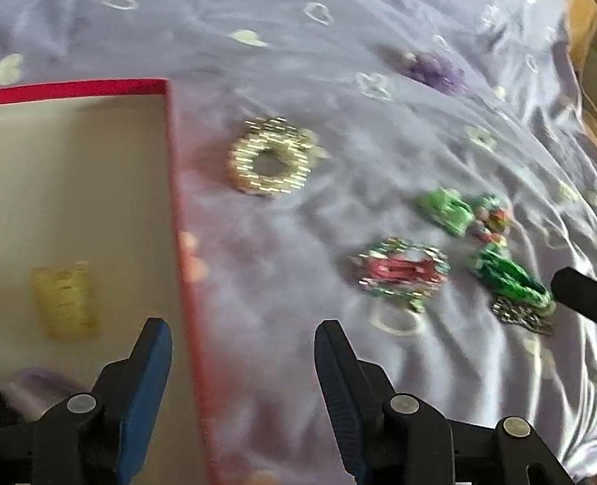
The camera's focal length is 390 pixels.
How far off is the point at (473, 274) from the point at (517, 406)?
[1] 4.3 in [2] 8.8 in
1
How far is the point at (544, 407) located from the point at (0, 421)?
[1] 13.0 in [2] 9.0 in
1
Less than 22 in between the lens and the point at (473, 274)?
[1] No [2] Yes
2
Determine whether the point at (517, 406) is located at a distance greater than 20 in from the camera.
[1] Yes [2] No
2
